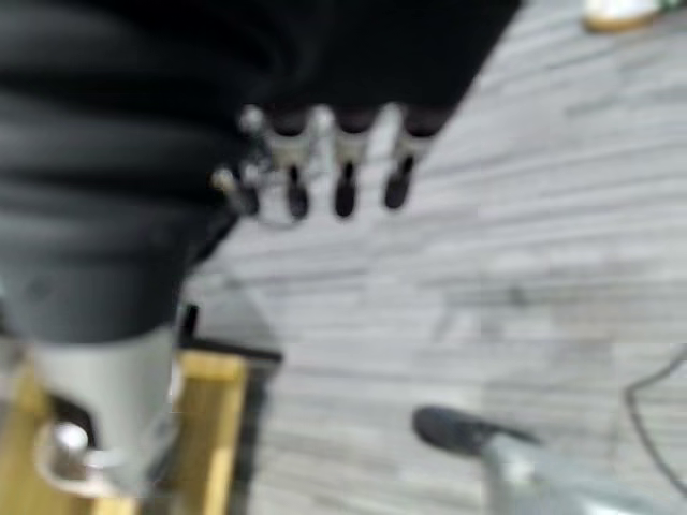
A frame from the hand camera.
By my estimate, point x=286, y=473 is 26.6 inches from the camera.
Relative to the camera, point x=418, y=282 sits at a depth of 27.1 inches.
Point x=556, y=164 has a depth from the camera of 25.6 inches.
Of point x=132, y=237 and point x=516, y=59, the shallower in depth is point x=132, y=237.
The scene depth at point x=323, y=379 is 27.9 inches.
The estimated depth of point x=545, y=407 from the camera is 21.1 inches.
Straight-line distance, point x=556, y=164 to point x=418, y=282: 13.5 inches.
